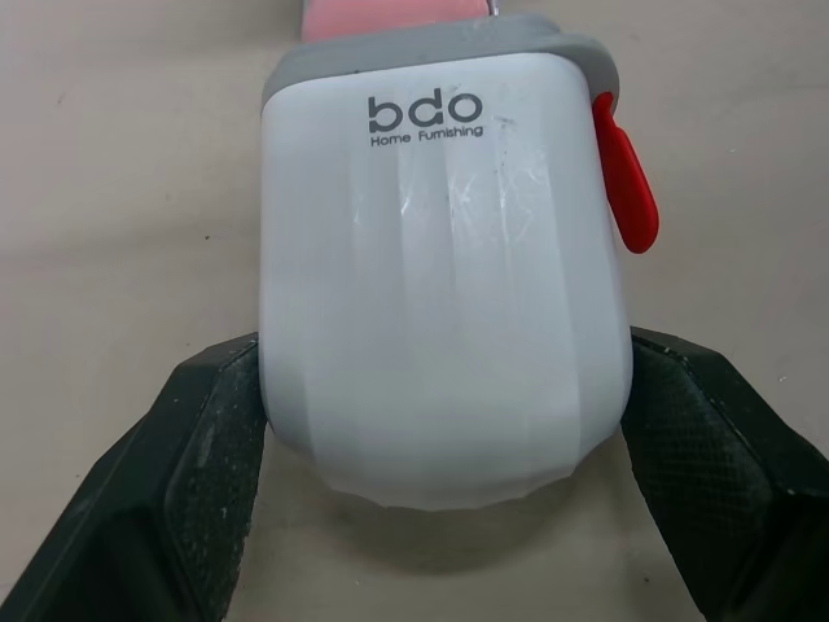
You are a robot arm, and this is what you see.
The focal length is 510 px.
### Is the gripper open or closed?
The gripper is open, with its fingers apart around the item.

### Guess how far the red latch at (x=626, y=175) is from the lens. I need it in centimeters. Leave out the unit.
9.7

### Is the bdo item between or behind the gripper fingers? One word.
Between

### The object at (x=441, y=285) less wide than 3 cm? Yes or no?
No.

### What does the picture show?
A white container with a grey rim and a red tab sits between two dark gripper fingers over a plain, pale surface.

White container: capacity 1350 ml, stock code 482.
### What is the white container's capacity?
The white container's capacity is 1350 ml.

